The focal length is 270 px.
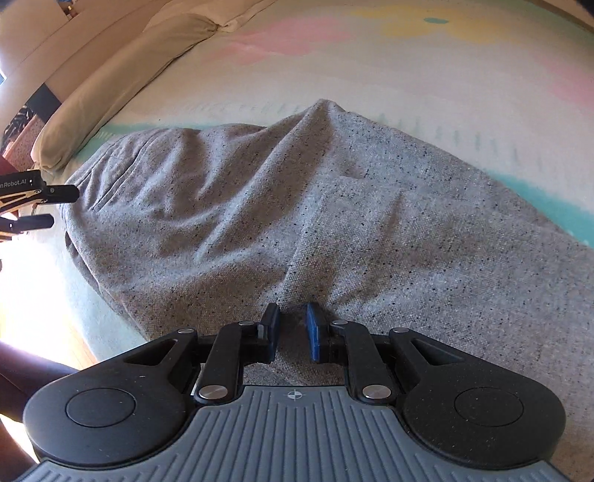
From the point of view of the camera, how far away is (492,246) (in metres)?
0.14

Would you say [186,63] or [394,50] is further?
[186,63]

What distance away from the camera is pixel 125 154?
0.938ft

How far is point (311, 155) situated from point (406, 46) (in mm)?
313

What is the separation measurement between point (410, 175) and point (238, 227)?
0.13 metres

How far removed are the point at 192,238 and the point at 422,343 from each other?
0.18 m

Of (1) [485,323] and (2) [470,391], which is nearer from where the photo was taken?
(2) [470,391]

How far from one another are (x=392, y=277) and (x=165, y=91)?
0.55 meters

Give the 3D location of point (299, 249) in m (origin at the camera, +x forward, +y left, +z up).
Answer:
(0.164, -0.003, 0.002)

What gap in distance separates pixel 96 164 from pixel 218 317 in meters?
0.29

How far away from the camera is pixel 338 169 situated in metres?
0.21

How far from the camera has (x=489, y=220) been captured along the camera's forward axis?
0.455 feet

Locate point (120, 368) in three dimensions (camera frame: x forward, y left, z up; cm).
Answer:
(6.1, 4.7, -3.1)

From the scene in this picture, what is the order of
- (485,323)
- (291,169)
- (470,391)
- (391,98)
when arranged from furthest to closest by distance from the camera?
(391,98), (291,169), (485,323), (470,391)

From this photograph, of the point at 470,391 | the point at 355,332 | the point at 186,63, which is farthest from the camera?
the point at 186,63

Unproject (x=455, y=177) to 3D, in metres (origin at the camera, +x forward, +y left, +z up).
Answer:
(0.161, -0.108, 0.050)

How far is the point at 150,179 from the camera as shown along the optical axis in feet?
0.85

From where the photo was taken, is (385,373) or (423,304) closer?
(385,373)

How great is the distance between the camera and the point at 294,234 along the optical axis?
0.579ft

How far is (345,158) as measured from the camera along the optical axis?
213 millimetres

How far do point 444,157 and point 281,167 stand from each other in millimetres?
127

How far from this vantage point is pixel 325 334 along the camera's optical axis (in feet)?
0.33

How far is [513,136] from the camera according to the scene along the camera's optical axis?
0.21 metres
